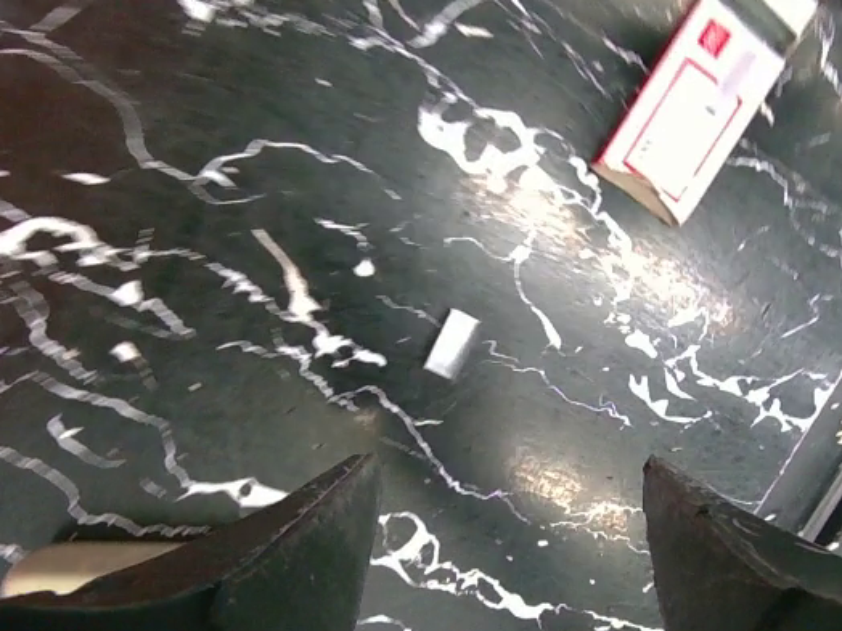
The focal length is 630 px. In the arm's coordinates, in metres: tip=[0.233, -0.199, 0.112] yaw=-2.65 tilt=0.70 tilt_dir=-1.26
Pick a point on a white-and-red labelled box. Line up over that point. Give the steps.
White-and-red labelled box: pixel (715, 73)
Going straight down, the gripper lands at: (473, 394)
Offset right in the image ≈ 0.084 m
Offset up in the image ≈ 0.118 m
Image right, in the arm's axes = (cos(yaw), sin(yaw)) = (cos(-2.65), sin(-2.65)) = (-0.882, -0.472)
Image up, in the arm's axes = (-sin(yaw), cos(yaw)) = (0.472, -0.882)
Move = offset right * image right + offset up * image up = 0.084 * (-0.882, -0.472) + 0.118 * (0.472, -0.882) = (-0.018, -0.144) m
New position = tip + move = (0.233, -0.199) + (-0.018, -0.144) = (0.215, -0.343) m
Distance to move = sqrt((-0.018)^2 + (-0.144)^2) = 0.145 m
Lined up before moving (within 0.02 m)? 0.145 >= 0.02, so no
